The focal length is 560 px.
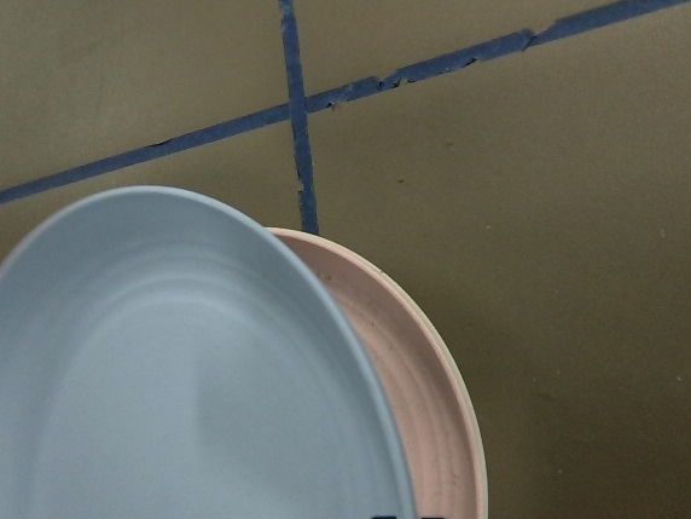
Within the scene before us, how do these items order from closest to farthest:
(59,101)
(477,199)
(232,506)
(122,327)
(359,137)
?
(232,506), (122,327), (477,199), (359,137), (59,101)

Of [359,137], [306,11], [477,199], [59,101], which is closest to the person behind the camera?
[477,199]

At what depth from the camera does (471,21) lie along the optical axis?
0.278m

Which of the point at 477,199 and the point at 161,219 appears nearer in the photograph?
the point at 161,219

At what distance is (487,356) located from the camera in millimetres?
255

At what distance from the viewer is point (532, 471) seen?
0.793ft

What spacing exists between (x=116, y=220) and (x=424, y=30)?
0.599ft

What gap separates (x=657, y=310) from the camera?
0.758 feet

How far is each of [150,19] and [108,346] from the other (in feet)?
0.794

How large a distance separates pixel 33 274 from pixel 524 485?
22.0 cm

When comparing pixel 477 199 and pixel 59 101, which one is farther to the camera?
pixel 59 101

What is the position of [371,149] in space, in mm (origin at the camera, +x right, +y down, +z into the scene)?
(14, -58, 292)

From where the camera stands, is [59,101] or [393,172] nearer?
[393,172]

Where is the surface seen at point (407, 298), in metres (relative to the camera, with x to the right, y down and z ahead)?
(0.027, 0.017, 0.240)

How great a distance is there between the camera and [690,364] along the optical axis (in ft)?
0.735

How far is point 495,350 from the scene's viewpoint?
0.254 metres

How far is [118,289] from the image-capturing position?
21.8cm

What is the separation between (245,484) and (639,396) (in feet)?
0.530

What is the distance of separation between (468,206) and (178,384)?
0.152 meters

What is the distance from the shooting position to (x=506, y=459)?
9.69 inches

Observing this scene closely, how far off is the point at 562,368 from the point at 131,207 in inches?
7.40

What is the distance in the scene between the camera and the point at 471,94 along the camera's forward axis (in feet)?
0.898

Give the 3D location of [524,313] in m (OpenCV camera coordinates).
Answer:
(0.081, 0.025, 0.251)
